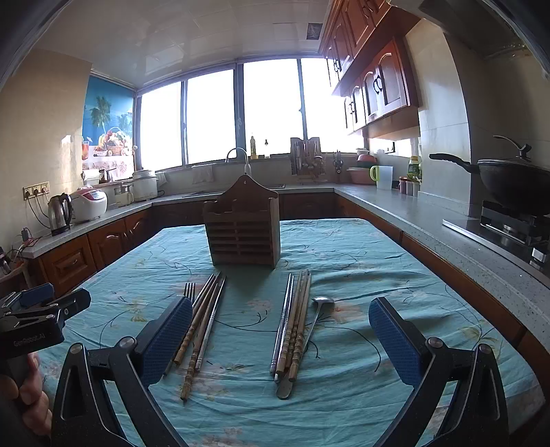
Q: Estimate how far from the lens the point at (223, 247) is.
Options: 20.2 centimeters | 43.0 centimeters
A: 43.0 centimeters
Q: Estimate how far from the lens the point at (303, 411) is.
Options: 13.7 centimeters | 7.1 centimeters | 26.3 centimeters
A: 13.7 centimeters
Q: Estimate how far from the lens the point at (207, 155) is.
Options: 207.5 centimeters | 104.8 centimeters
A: 207.5 centimeters
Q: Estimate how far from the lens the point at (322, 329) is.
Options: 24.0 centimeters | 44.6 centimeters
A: 24.0 centimeters
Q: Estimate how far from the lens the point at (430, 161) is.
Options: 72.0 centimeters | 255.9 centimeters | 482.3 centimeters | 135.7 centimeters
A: 72.0 centimeters
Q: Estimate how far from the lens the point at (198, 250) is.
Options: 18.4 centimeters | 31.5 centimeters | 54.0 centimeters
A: 54.0 centimeters
